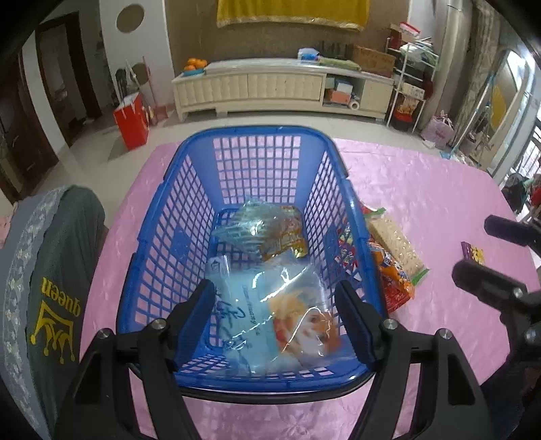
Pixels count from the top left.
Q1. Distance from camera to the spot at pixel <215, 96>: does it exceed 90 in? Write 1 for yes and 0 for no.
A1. 0

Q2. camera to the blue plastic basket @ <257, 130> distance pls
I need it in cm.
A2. 23.7

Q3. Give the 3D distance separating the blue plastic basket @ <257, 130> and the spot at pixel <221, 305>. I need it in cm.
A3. 20.9

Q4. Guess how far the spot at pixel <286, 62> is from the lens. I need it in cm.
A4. 115.7

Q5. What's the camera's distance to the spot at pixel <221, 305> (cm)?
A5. 20.6

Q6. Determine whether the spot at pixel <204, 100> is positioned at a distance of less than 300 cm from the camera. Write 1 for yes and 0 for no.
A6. 1

